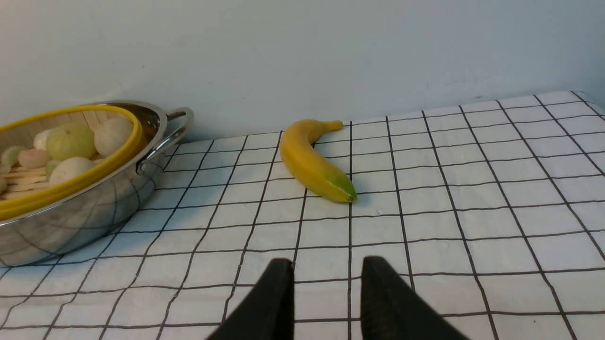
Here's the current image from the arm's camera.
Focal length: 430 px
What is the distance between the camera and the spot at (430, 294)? 31.0 centimeters.
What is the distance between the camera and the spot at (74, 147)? 47.9 centimeters.
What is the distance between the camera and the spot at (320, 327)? 30.4 centimeters.
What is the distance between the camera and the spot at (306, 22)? 49.3 centimeters.
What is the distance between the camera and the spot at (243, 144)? 56.3 centimeters.
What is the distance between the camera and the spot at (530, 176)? 40.6 centimeters.
